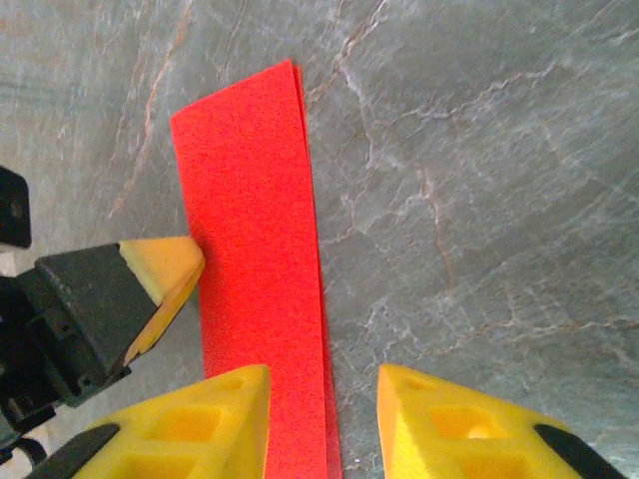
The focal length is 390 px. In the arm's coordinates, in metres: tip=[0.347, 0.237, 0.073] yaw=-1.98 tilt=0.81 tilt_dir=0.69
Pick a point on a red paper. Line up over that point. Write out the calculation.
Red paper: at (241, 140)
Going straight down, the gripper lands at: (433, 324)
Offset right in the picture ≈ -0.100 m
Offset up in the picture ≈ 0.069 m
Picture right, in the arm's axes = (cos(yaw), sin(yaw)) = (cos(-1.98), sin(-1.98)) = (-0.398, -0.917)
Picture up, in the arm's axes = (-sin(yaw), cos(yaw)) = (0.917, -0.398)
Move = offset right * picture right + offset up * picture up = -0.100 * (-0.398, -0.917) + 0.069 * (0.917, -0.398) = (0.103, 0.064) m
Target = tip + move = (0.347, 0.237) + (0.103, 0.064) = (0.450, 0.301) m
Length of the move = sqrt(0.103^2 + 0.064^2) = 0.121 m
Lined up already (within 0.02 m)? 0.121 >= 0.02, so no
